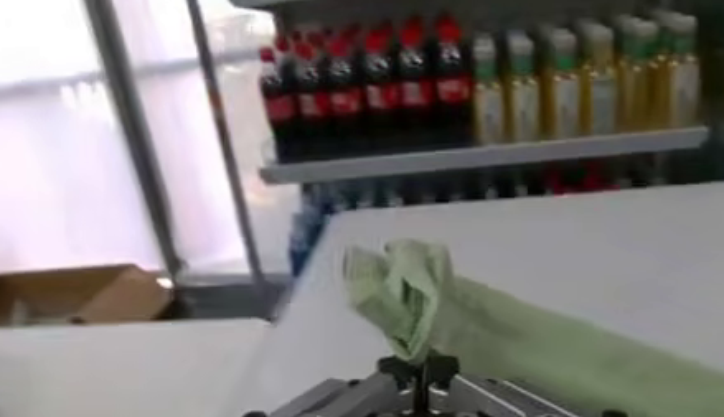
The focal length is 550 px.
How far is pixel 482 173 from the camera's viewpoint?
1318mm

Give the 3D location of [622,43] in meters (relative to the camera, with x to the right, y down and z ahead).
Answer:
(0.495, -0.312, 1.023)

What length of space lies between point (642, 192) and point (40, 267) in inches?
87.96

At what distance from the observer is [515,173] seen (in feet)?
4.18

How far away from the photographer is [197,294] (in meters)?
2.11

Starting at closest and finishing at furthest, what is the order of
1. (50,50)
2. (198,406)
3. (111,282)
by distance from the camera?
(198,406), (50,50), (111,282)

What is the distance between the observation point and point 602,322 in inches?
15.69

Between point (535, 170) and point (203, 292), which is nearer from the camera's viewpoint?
point (535, 170)

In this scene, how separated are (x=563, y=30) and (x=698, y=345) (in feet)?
2.77

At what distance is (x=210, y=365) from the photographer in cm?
41.5

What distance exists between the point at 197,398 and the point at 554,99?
2.921 feet

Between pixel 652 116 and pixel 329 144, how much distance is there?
0.64 meters

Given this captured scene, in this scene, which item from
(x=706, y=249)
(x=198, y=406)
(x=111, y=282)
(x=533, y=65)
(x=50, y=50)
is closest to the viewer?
(x=198, y=406)

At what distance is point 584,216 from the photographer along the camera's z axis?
1.862ft

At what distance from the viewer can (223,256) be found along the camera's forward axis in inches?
81.59

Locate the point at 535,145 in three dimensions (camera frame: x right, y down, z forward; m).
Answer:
(0.338, -0.121, 1.054)

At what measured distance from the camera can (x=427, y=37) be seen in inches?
42.52

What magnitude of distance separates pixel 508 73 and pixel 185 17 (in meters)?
1.12

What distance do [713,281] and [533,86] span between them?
2.234ft

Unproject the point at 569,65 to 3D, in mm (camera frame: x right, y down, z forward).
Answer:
(395, -271, 1028)

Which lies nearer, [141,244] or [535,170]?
[535,170]

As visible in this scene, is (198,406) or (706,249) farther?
(706,249)

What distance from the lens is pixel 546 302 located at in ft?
1.43
